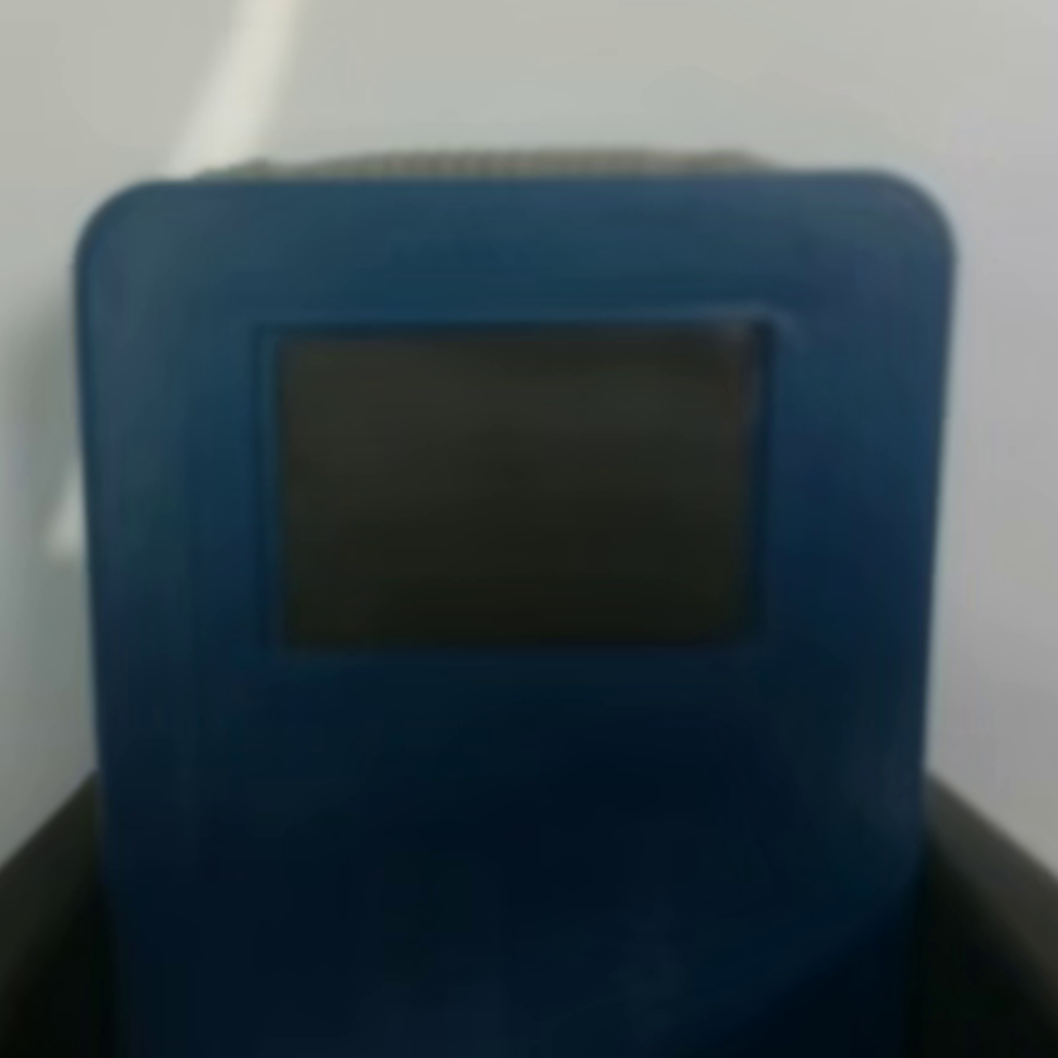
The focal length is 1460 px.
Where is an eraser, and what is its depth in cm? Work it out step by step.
Location: (509, 562)
Endpoints: (95, 636), (928, 636)
Apparent size = 928 - 95 = 833 px
Real size ≈ 5.0 cm
Distance from the camera = focal length × real size / apparent size = 1460 × 5.0 / 833 = 8.8 cm
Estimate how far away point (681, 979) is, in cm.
9.2
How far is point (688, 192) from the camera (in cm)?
8.4
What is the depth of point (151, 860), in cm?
9.1
